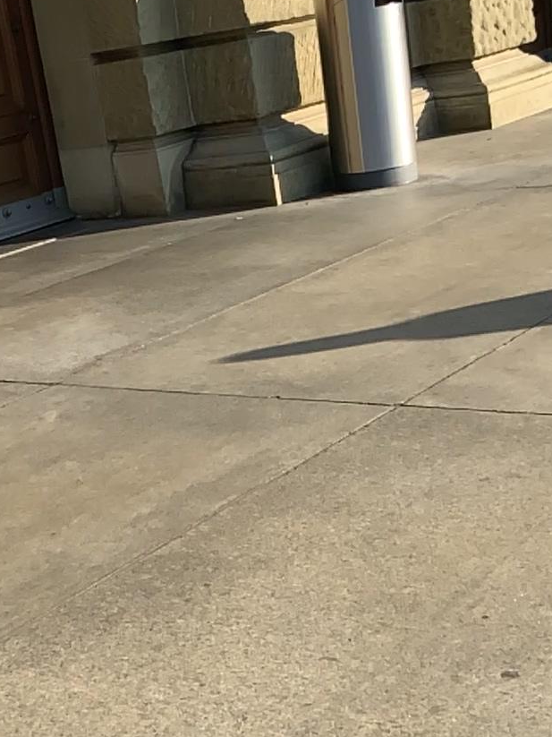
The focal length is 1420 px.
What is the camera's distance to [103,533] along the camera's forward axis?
10.8ft

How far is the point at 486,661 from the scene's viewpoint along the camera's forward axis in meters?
2.49

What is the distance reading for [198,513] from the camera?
10.9 ft

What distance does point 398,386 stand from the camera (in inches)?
163

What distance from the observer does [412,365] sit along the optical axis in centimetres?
432

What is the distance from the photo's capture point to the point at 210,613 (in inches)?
110

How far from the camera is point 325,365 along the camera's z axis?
14.5 feet

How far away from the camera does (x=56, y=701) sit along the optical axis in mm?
2531
